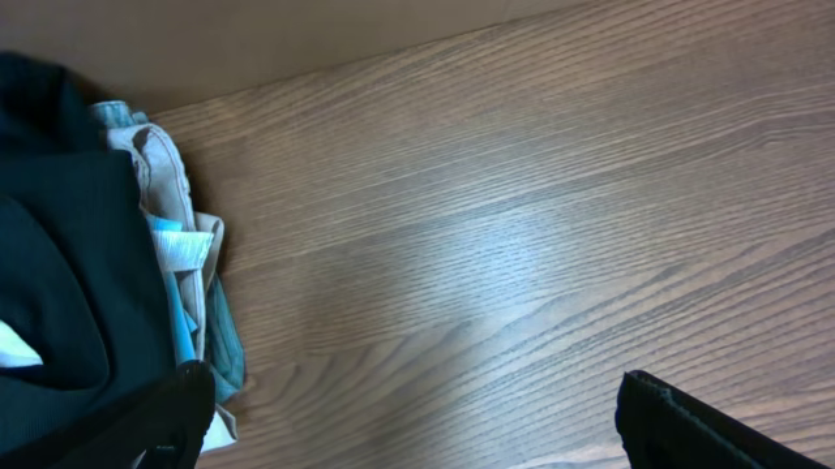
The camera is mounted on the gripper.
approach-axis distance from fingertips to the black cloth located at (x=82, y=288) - 10.6 centimeters
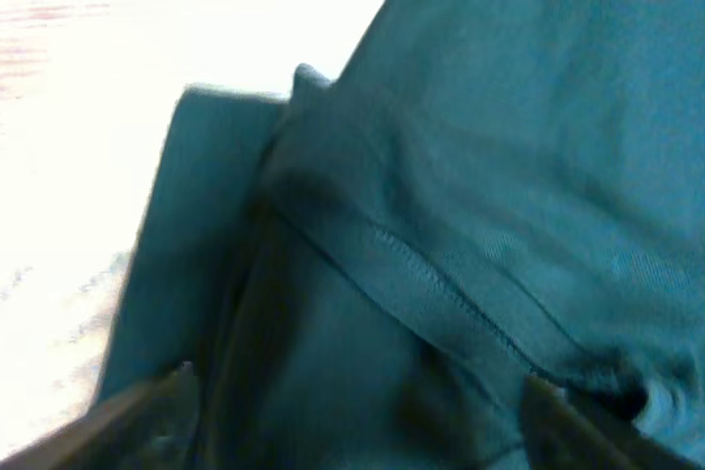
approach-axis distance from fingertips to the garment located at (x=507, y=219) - 7.4 centimeters
